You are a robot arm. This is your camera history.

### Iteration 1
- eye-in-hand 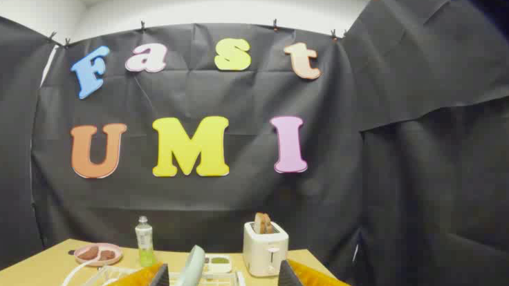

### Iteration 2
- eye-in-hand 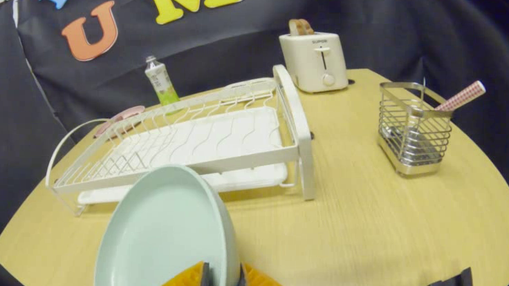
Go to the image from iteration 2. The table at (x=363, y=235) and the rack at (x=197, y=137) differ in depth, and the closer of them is the table.

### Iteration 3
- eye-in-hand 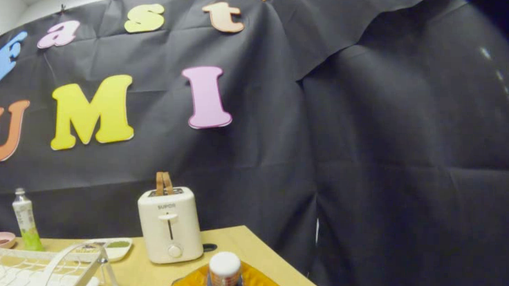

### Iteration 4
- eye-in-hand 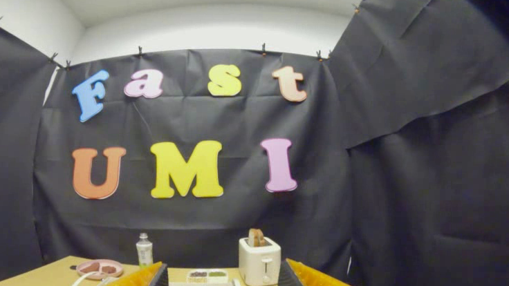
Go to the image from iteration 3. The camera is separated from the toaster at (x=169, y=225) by 0.385 m.
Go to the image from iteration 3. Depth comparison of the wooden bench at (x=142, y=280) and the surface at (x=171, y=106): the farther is the surface at (x=171, y=106).
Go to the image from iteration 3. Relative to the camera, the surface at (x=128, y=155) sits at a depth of 0.694 m.
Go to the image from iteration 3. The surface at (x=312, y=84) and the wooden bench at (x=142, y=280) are 0.942 m apart.
